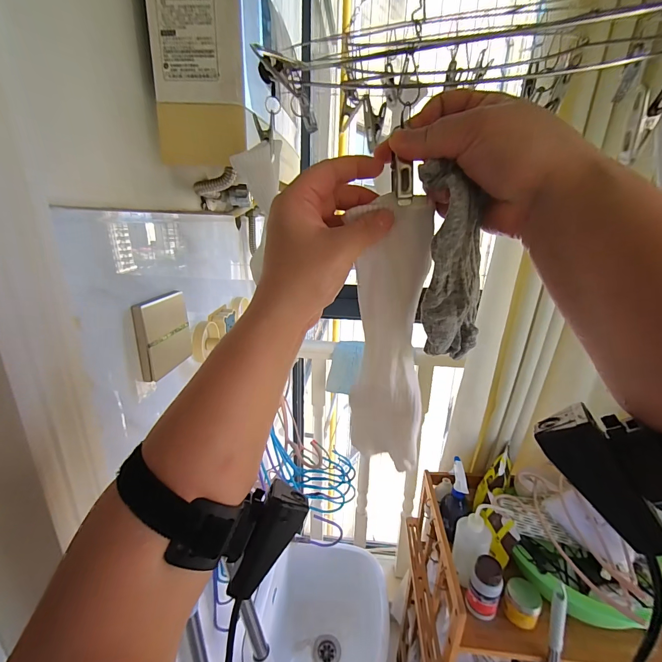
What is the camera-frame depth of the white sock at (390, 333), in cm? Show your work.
Opposite edges: (395, 198), (395, 467)
Actual size parallel to the image plane ≈ 22.9 cm
Size in the image = 467 − 198 = 269 px
Focal length ≈ 330 px
Depth = focal length × actual size / size in the image = 330 × 22.9 / 269 = 28.1 cm
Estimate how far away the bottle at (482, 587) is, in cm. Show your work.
Opposite edges: (493, 557), (476, 618)
Actual size parallel to the image plane ≈ 12.9 cm
Size in the image = √((493 − 476)² + (618 − 557)²) = 63 px
Depth = focal length × actual size / size in the image = 330 × 12.9 / 63 = 67.6 cm
